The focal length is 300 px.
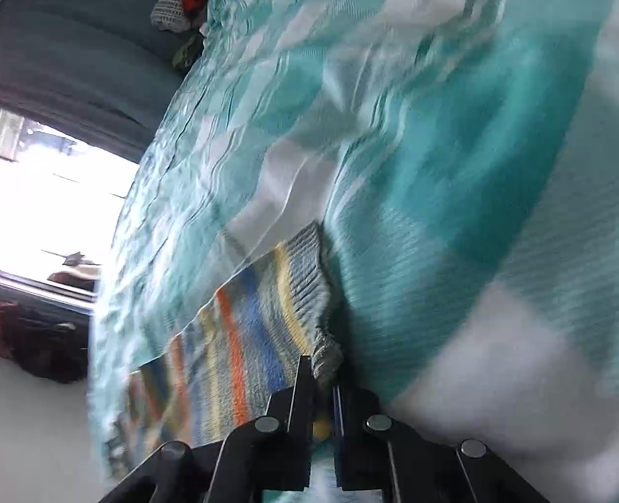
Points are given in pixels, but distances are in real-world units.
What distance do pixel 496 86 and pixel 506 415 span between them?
11.7cm

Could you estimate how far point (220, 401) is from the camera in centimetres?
15.7

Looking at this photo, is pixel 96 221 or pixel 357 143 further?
pixel 96 221

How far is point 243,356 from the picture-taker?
149 mm

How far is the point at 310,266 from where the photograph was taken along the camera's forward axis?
133 millimetres

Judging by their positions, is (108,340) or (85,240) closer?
(108,340)

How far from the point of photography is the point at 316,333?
11.2 centimetres

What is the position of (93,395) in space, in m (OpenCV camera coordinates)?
(-0.662, 0.406, 0.663)

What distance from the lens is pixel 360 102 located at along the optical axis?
0.499ft

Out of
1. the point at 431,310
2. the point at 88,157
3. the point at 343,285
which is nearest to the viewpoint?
the point at 431,310

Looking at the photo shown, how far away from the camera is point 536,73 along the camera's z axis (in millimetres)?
77

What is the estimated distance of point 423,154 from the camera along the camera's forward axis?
11.1 centimetres

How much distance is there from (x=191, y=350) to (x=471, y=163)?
20.8 cm

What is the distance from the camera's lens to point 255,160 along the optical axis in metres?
0.22

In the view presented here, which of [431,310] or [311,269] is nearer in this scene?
[431,310]

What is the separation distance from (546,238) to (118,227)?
1.22m

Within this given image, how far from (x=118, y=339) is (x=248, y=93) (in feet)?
1.51

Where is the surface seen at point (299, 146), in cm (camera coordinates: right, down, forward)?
(-0.7, -6.6, 18.3)

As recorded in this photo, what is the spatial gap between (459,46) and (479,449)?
0.535 ft

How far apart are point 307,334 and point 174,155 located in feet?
1.78

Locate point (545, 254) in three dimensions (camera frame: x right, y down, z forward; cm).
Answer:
(6.7, -0.1, 6.7)

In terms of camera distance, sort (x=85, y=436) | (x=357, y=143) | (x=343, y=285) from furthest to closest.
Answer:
(x=85, y=436) > (x=357, y=143) > (x=343, y=285)

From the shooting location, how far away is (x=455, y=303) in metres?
0.08
